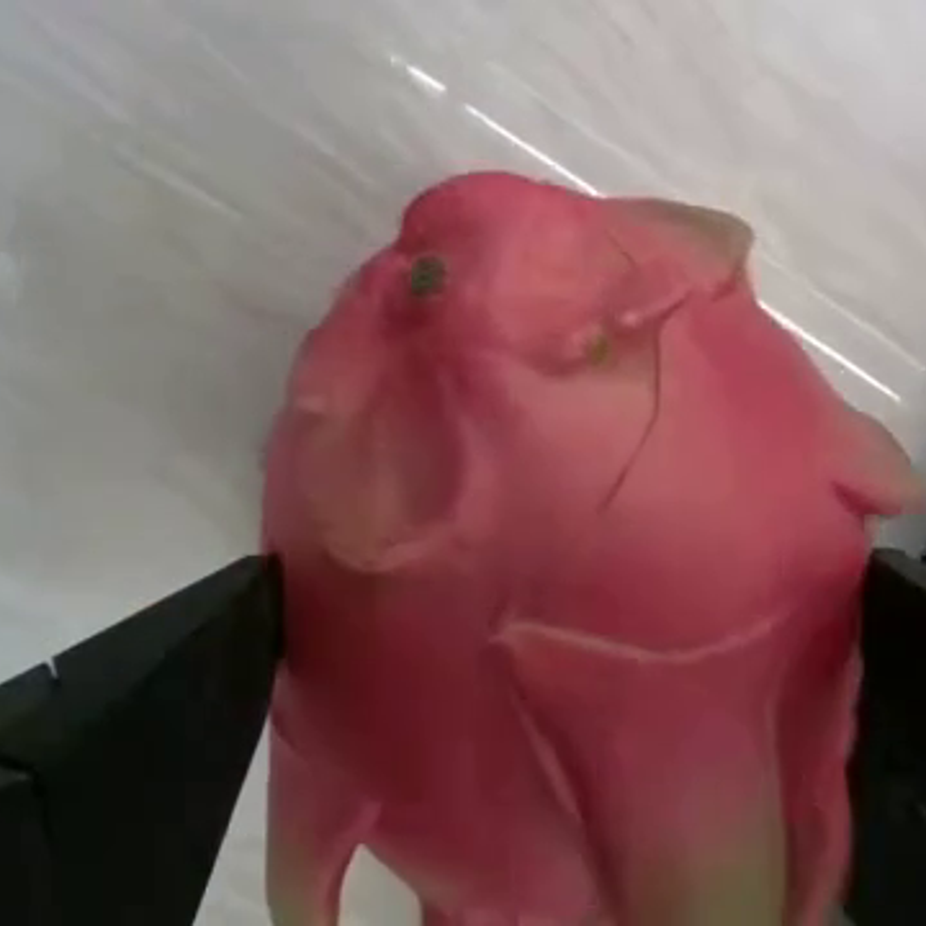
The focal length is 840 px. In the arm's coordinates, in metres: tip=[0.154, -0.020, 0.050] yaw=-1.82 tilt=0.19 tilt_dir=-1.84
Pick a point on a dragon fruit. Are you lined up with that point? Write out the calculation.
Dragon fruit: pixel (554, 551)
Spot straight below the gripper: (588, 599)
Error right in the image ≈ -0.010 m
Error up in the image ≈ 0.017 m
Image right, in the arm's axes = (cos(yaw), sin(yaw)) = (cos(-1.82), sin(-1.82)) = (-0.247, -0.969)
Image up, in the arm's axes = (-sin(yaw), cos(yaw)) = (0.969, -0.247)
Move = error right × image right + error up × image up = -0.010 × (-0.247, -0.969) + 0.017 × (0.969, -0.247) = (0.019, 0.005) m
Target = tip + move = (0.154, -0.020) + (0.019, 0.005) = (0.173, -0.015) m
Distance to move = √(0.019² + 0.005²) = 0.01965 m
Lined up (within 0.02 m)? 0.01965 < 0.02, so yes
